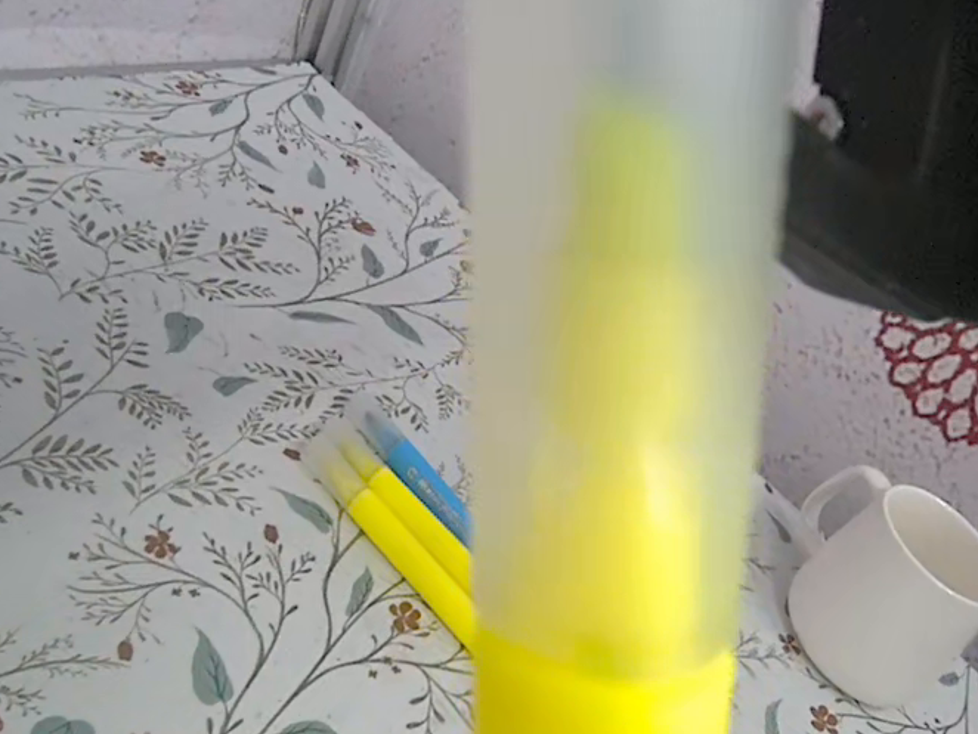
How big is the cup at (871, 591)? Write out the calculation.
Actual span ≈ 12.1 cm
Edges: (814, 664), (943, 502)
Apparent span = √((943 − 814)² + (664 − 502)²) = 207 px
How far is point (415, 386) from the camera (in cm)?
53.6
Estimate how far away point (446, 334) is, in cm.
58.0
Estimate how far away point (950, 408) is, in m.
0.661
